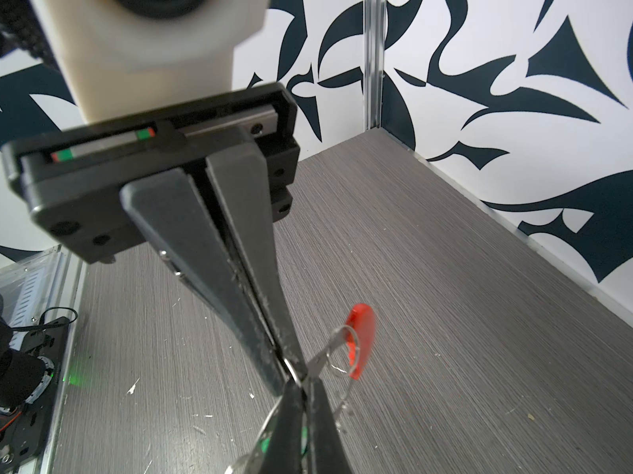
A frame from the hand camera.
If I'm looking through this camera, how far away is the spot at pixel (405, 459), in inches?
10.9 in
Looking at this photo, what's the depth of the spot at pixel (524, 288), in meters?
0.368 m
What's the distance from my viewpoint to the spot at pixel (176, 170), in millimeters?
80 mm
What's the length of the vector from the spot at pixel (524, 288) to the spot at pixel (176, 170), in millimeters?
443 mm
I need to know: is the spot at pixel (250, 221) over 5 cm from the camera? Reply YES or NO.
YES
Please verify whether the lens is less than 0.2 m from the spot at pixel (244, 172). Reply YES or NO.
YES
